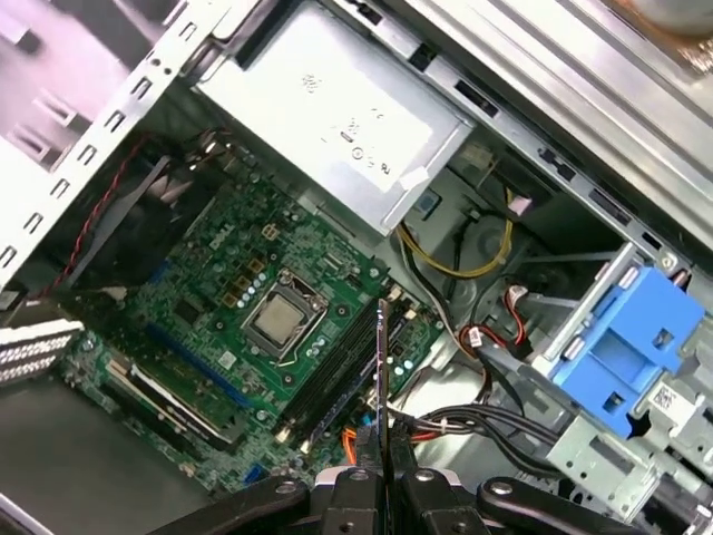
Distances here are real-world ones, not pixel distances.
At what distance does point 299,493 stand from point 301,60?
0.709 feet

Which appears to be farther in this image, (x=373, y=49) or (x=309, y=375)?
(x=309, y=375)

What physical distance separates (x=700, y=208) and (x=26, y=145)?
0.484 metres

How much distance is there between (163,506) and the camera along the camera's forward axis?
1.093 feet

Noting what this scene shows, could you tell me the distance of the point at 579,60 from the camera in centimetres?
22.9

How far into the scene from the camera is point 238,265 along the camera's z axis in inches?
14.97

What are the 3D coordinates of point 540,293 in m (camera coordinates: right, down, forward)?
(0.133, 0.014, 0.314)

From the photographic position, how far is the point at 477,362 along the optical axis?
1.296 ft

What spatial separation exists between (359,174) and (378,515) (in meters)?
0.179

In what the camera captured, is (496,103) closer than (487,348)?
Yes

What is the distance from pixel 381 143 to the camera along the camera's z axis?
0.789 feet

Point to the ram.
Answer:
(381, 380)

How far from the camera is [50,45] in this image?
0.382 metres

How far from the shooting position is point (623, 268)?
23.8 centimetres

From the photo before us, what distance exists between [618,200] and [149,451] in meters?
0.396

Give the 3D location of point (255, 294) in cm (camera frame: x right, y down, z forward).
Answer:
(-8.5, 1.8, 38.0)

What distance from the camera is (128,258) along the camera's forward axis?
280mm

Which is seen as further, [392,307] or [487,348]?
[392,307]
